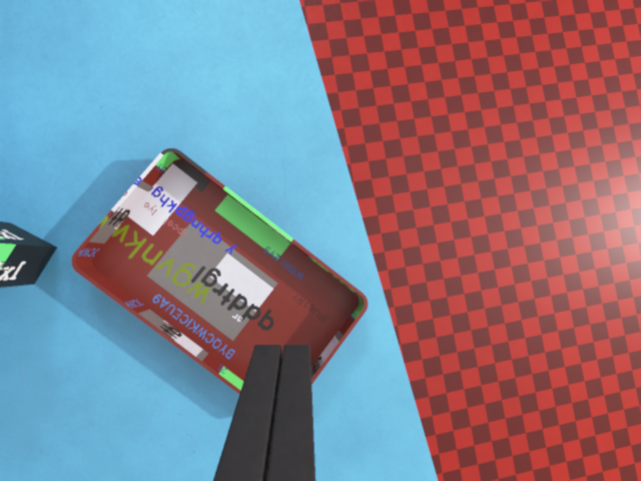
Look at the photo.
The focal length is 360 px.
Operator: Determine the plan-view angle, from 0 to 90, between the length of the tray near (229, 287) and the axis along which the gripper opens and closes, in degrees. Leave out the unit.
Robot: 37
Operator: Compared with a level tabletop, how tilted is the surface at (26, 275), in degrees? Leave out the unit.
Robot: 90
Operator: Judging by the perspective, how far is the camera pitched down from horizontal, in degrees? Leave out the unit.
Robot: 83
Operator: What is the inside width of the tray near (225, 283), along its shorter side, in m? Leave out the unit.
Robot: 0.07
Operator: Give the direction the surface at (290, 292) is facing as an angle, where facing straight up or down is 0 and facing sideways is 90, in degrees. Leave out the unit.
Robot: 0
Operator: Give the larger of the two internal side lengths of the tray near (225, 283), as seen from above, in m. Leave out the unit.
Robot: 0.11
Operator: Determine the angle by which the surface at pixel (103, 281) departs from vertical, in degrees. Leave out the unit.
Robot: 3
